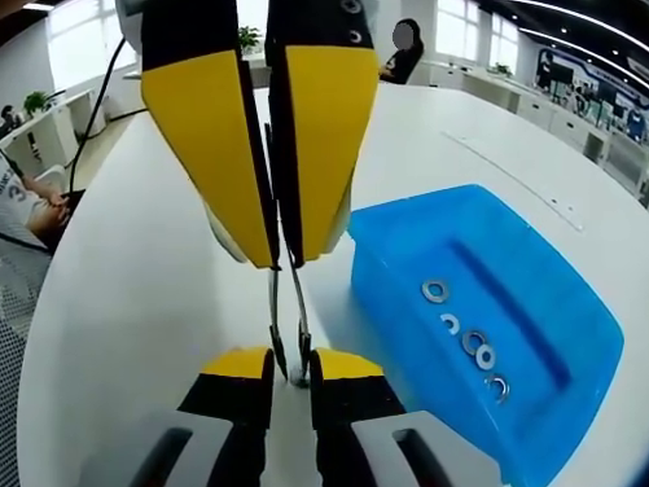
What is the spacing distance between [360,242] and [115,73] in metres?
4.774

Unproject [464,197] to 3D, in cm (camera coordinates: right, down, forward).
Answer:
(10.5, -3.2, 18.3)

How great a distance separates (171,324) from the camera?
5.71 inches

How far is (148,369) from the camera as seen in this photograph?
120 mm

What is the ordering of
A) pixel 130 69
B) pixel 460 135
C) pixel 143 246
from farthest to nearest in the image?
pixel 130 69
pixel 460 135
pixel 143 246

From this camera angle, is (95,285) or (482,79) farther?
(482,79)

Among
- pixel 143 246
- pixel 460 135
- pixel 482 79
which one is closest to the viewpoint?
pixel 143 246

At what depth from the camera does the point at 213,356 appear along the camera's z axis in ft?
0.440

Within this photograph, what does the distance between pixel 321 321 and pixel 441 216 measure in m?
0.110

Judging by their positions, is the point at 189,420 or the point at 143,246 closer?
the point at 189,420

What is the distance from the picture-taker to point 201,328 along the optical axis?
14.7cm

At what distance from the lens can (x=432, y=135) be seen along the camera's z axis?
0.412m

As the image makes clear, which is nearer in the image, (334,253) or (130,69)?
(334,253)

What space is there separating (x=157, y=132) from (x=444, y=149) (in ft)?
1.634

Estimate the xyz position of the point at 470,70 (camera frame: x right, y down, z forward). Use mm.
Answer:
(1814, -1987, 2441)

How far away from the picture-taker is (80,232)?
0.199 meters

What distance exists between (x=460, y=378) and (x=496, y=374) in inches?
2.70

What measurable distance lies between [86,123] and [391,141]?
14.257 ft

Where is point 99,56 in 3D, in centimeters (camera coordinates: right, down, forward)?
(-334.1, -282.2, 232.1)

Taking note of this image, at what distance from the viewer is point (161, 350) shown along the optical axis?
0.131 m

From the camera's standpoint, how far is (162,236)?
204mm

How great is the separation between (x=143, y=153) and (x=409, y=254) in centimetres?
39.8

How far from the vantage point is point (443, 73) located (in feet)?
8.638
